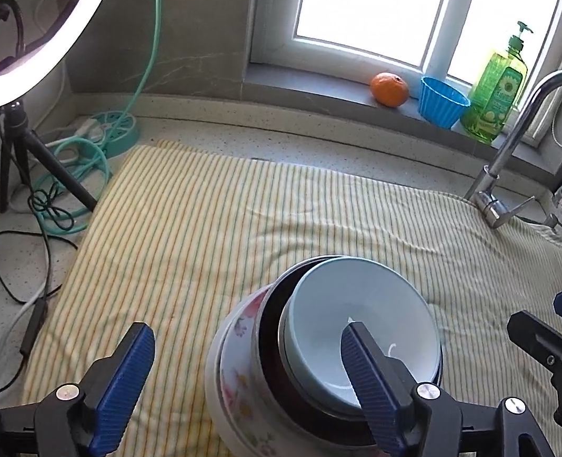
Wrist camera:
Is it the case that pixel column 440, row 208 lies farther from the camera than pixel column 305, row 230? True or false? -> true
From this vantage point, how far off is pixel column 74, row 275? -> 0.295 meters
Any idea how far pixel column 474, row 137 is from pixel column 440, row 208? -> 0.252 meters
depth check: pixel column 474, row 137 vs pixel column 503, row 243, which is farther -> pixel column 474, row 137
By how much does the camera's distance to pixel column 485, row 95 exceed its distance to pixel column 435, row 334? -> 0.336 meters
